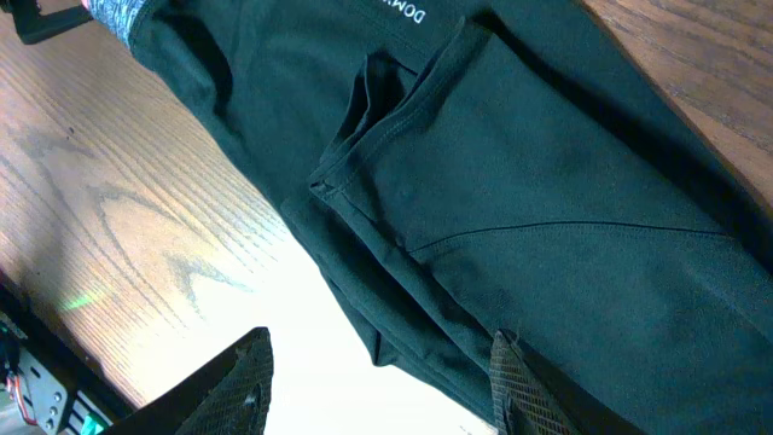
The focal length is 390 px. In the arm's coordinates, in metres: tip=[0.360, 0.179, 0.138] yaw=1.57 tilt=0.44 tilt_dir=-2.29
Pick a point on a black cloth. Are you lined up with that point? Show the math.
Black cloth: pixel (500, 195)
Going straight down, the gripper lands at: (463, 245)
Offset right in the image ≈ 0.018 m
Offset up in the image ≈ 0.029 m
Image right, in the arm's axes = (cos(yaw), sin(yaw)) = (cos(1.57), sin(1.57)) = (0.001, 1.000)
Image up, in the arm's axes = (-sin(yaw), cos(yaw)) = (-1.000, 0.001)
Move = offset right × image right + offset up × image up = 0.018 × (0.001, 1.000) + 0.029 × (-1.000, 0.001) = (-0.029, 0.018) m
Target = tip + move = (0.360, 0.179) + (-0.029, 0.018) = (0.331, 0.197) m
Length of the move = √((-0.029)² + 0.018²) = 0.034 m
Lined up (within 0.02 m)? 0.034 ≥ 0.02, so no
